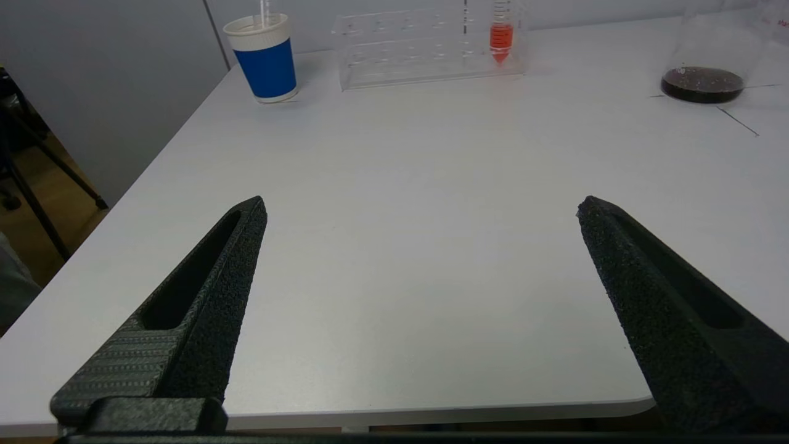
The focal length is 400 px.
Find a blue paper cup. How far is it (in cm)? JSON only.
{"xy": [261, 45], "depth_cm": 47.6}
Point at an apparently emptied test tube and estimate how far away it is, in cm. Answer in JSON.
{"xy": [502, 26], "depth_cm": 48.8}
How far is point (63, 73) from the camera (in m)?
0.73
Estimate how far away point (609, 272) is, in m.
0.10
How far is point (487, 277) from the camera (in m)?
0.27
